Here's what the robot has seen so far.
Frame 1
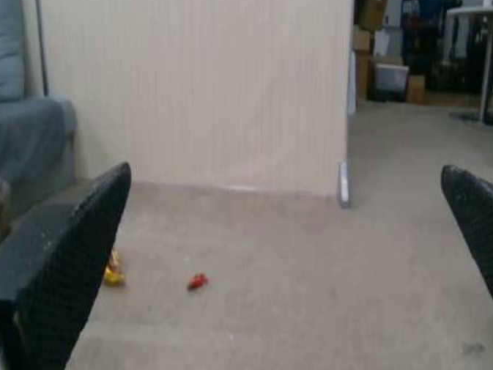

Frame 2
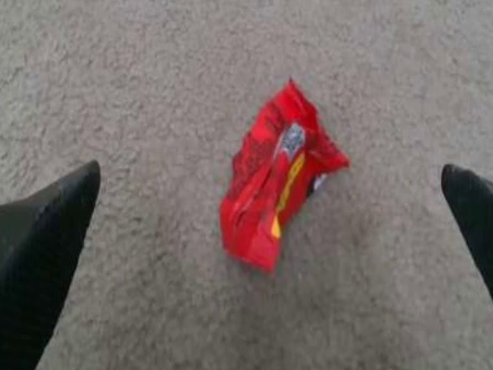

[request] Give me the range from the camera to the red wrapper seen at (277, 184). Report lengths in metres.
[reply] It's 0.14m away.
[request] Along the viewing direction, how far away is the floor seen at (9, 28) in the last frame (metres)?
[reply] It's 0.19m away.
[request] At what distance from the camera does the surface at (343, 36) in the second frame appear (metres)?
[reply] Approximately 0.21m.
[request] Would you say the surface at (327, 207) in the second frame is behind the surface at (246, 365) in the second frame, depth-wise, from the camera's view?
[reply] yes
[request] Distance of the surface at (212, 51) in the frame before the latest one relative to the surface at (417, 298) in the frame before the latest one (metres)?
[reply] Roughly 1.07m.
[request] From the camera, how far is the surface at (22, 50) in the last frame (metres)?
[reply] 0.19m from the camera.
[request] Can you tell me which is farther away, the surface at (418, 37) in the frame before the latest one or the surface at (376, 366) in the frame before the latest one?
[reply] Looks like the surface at (418, 37) in the frame before the latest one.
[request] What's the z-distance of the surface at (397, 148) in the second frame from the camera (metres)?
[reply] I'd say 0.18m.
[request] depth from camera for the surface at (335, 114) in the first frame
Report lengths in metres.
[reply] The surface at (335, 114) in the first frame sits about 1.52m away.
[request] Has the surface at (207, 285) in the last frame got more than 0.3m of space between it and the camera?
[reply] no
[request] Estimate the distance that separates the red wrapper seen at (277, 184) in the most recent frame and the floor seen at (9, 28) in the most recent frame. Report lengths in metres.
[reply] About 0.15m apart.
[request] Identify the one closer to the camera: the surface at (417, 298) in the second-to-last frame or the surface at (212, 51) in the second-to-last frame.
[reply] The surface at (417, 298) in the second-to-last frame is in front.
